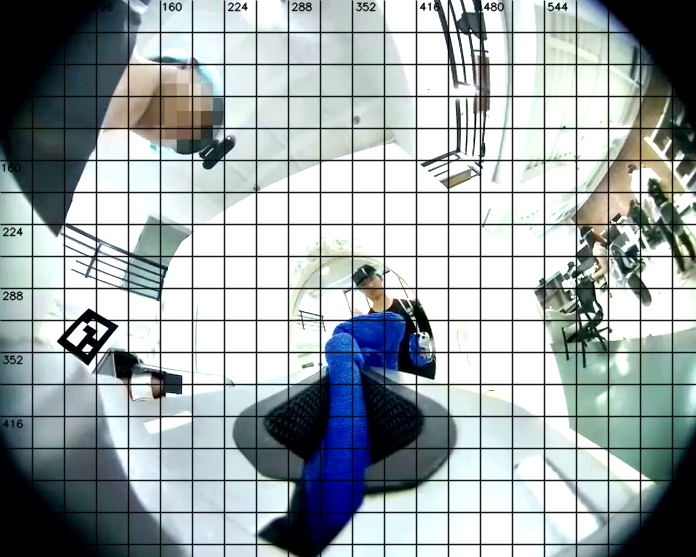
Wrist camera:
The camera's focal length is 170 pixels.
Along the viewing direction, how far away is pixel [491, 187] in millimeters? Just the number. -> 1968
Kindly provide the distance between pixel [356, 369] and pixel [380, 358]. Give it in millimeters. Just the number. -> 19
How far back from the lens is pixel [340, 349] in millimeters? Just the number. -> 100
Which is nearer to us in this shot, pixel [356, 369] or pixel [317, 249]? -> pixel [356, 369]
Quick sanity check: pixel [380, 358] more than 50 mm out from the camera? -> Yes.
